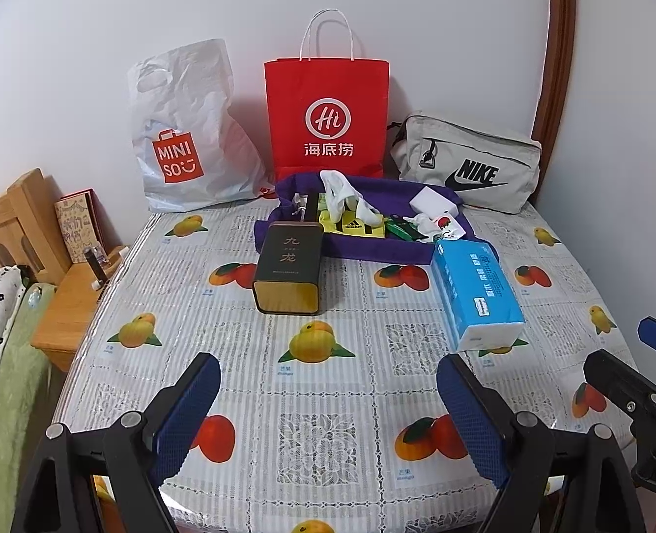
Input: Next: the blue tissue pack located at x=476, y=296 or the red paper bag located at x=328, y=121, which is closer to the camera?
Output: the blue tissue pack
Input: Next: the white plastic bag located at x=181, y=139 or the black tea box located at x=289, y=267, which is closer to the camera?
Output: the black tea box
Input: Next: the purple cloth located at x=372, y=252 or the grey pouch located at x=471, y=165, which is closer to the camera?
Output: the purple cloth
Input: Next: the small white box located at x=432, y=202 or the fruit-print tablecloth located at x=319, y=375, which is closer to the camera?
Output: the fruit-print tablecloth
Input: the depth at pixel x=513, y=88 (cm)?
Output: 58.5 cm
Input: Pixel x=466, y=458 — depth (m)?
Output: 0.242 m
